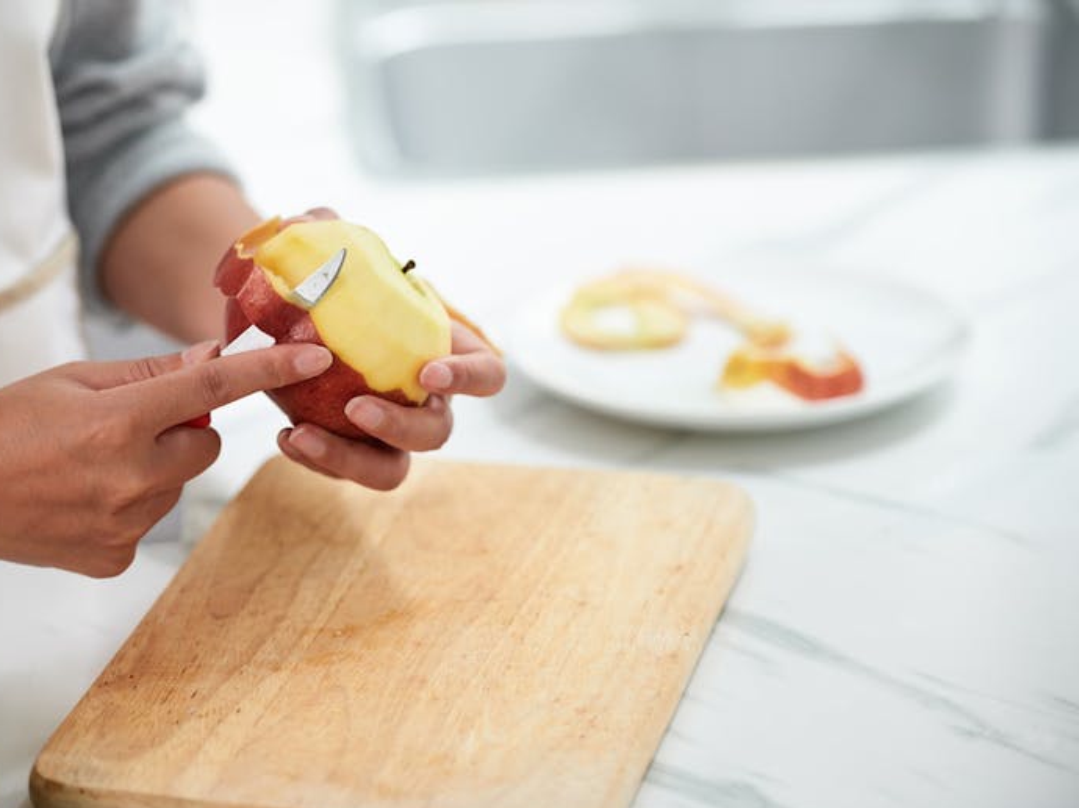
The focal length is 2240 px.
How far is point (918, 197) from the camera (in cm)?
129.4
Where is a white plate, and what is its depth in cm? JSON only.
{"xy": [695, 366], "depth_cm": 107.5}
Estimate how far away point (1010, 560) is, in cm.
90.8
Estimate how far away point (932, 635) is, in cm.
85.6
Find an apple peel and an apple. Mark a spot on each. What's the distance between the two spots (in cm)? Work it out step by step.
Apple peel: pixel (793, 372), depth ≈ 102.7 cm
Apple: pixel (343, 319), depth ≈ 83.6 cm
Offset in the image plane ≈ 19.8 cm
Depth offset = 102.7 − 83.6 = 19.1 cm
Straight-line distance = √(offset in the image plane² + depth offset²) = √(19.8² + 19.1²) = 27.5 cm
